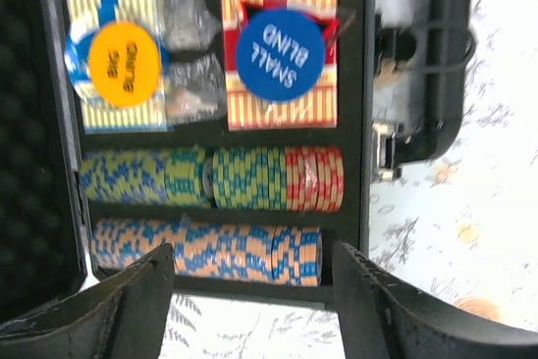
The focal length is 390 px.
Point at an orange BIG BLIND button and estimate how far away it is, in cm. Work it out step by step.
Position in the image: (124, 57)
Edges: (117, 21), (132, 105)
Apparent size = sqrt((132 - 117)^2 + (105 - 21)^2) = 85 px
Real size: about 4.9 cm
Depth = focal length * real size / apparent size = 390 * 4.9 / 85 = 22.5 cm
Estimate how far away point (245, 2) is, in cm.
21.1
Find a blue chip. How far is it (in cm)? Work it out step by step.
Position in the image: (281, 47)
Edges: (280, 9), (280, 101)
Apparent size = 101 - 9 = 92 px
Real size: about 4.7 cm
Depth = focal length * real size / apparent size = 390 * 4.7 / 92 = 19.9 cm
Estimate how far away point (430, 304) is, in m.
0.09
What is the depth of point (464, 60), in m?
0.23
